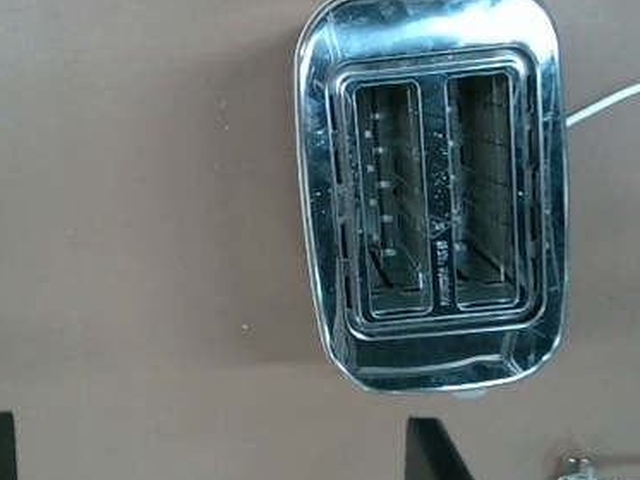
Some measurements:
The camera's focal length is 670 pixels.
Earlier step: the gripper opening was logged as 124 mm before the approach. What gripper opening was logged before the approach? 124 mm
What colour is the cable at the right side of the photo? The cable is white.
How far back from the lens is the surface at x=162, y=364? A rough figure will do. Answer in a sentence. The distance from the camera to the surface at x=162, y=364 is 24 in.
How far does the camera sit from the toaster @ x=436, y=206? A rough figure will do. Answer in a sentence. In this image, the depth of the toaster @ x=436, y=206 is roughly 16 in.
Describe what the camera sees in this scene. A shiny metal toaster is seen from above on a plain brownish surface, with a cable running off to the right. Dark gripper parts show at the bottom edge, and a small object is partly visible in the bottom right corner.
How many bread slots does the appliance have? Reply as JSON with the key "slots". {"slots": 2}
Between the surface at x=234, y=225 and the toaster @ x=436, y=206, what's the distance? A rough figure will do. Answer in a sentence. In the real scene, the surface at x=234, y=225 and the toaster @ x=436, y=206 are separated by 9 in, point to point.
